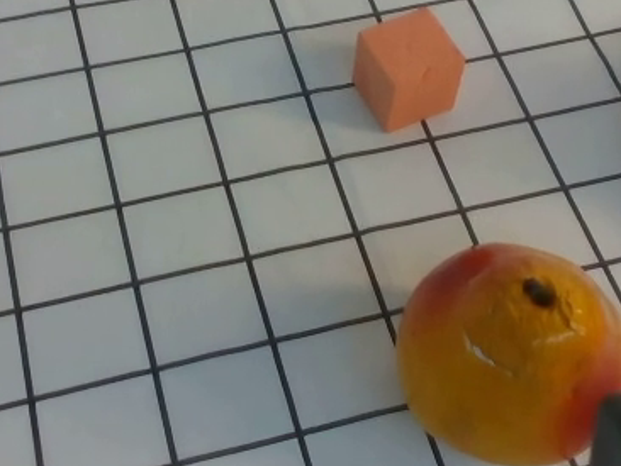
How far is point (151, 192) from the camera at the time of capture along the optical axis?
45.4 cm

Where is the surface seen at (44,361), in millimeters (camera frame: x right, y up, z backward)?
(-104, -51, -406)

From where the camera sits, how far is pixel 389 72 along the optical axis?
1.490 feet

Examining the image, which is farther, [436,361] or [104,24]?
[104,24]

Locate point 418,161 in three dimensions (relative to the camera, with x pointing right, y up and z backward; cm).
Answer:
(4.9, 3.3, -47.0)

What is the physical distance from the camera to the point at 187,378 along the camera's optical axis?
405mm

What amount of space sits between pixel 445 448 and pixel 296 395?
60 mm

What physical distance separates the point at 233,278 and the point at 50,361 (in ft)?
0.264

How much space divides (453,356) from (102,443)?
0.456ft

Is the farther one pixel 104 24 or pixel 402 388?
pixel 104 24

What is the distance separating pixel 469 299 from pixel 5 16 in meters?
0.289

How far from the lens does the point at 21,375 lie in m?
0.402

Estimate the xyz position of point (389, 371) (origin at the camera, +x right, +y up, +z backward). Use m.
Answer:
(0.031, -0.055, -0.409)

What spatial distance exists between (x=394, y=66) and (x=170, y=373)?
166 mm

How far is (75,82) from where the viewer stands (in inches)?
19.19

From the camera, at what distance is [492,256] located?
35.8cm

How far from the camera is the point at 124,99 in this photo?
0.483m

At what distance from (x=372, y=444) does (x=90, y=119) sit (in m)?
0.201

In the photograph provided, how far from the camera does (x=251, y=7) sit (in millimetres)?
517

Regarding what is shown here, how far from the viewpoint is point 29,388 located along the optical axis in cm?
40.2
